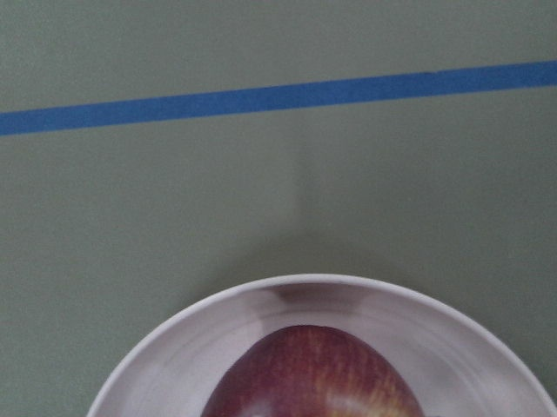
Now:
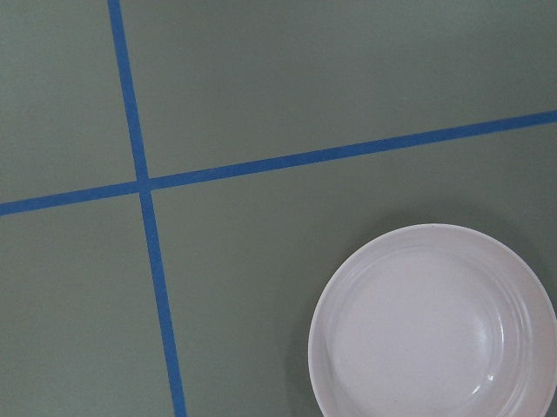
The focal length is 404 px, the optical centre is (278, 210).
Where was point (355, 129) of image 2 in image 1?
[226, 61]
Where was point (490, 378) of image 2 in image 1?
out of view
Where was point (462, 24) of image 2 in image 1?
out of view
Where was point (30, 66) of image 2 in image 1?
out of view
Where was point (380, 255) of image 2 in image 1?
[238, 321]
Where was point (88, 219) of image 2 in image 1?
out of view
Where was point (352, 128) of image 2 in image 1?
[221, 57]
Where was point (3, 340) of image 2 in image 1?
out of view
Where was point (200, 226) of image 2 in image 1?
out of view
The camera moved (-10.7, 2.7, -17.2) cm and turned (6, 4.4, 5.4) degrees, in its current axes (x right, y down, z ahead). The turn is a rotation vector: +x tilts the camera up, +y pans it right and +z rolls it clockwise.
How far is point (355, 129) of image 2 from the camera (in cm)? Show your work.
In image 1: (226, 61)
Lens distortion: small
With the camera's turn undone = (226, 61) rotated by (-6, -4.4, -5.4) degrees = (185, 113)
Parallax in x = 185 − 355 = -170 px
Pixels from centre = 185 − 278 = -93 px
Depth = (focal length × move right − pixels from centre × move ahead) ÷ parallax = (404 × (-10.7) − (-93) × (-17.2)) ÷ (-170) = (-4322.8 − 1599.6) ÷ (-170) = -5922.4 ÷ (-170) = 34.8 cm
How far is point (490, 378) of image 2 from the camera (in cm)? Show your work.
In image 1: out of view, so can't triangulate
Estimated depth ≈ 33.5 cm
